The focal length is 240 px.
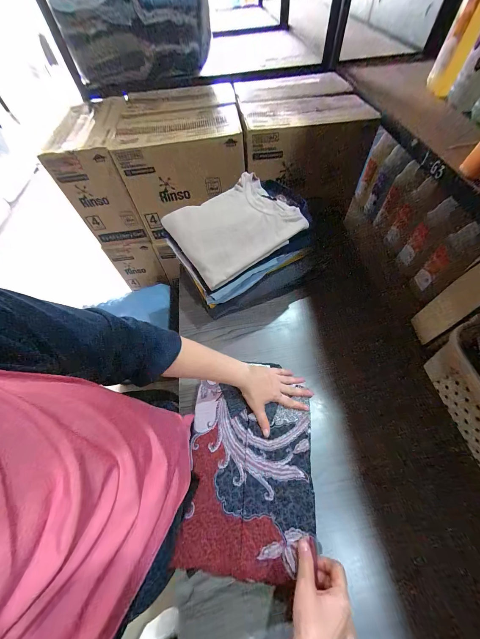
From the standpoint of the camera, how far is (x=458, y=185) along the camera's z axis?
73.4 centimetres

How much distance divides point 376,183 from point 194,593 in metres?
1.506

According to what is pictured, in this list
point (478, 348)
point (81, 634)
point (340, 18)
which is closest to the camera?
point (81, 634)

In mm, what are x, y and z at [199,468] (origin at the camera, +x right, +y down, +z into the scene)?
(-77, 281, 446)

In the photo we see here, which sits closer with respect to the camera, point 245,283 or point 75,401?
point 75,401

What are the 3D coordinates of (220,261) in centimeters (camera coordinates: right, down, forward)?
(-4.5, -13.4, 54.9)

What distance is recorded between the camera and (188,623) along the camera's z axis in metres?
0.383

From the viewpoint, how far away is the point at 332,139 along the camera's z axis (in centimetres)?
70.9

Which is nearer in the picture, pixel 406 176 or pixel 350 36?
pixel 406 176

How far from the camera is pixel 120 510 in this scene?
213 millimetres

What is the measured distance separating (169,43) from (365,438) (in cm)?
159.1

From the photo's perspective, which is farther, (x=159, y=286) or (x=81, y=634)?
(x=159, y=286)

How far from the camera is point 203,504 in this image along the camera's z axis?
422 mm

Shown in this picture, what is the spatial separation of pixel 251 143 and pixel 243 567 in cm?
97.5

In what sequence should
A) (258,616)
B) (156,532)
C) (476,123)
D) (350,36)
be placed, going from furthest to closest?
(350,36), (476,123), (258,616), (156,532)

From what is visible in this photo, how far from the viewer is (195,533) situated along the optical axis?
1.325ft

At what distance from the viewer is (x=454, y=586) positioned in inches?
22.50

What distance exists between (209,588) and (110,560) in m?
0.341

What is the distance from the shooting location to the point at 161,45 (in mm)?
870

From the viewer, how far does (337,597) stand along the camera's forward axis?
0.323 metres

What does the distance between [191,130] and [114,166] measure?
261mm

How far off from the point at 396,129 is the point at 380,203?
275 mm

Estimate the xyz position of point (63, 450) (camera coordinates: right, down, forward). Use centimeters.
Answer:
(-13.1, 9.7, 17.5)
